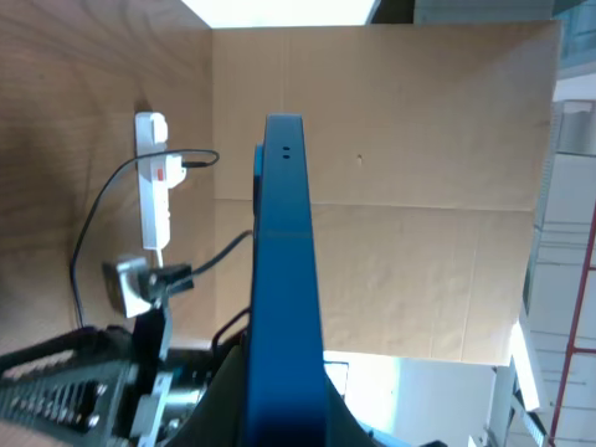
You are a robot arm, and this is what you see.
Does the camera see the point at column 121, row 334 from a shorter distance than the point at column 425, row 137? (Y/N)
Y.
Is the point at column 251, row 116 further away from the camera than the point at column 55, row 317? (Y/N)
Y.
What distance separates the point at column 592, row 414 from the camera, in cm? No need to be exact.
353 cm.
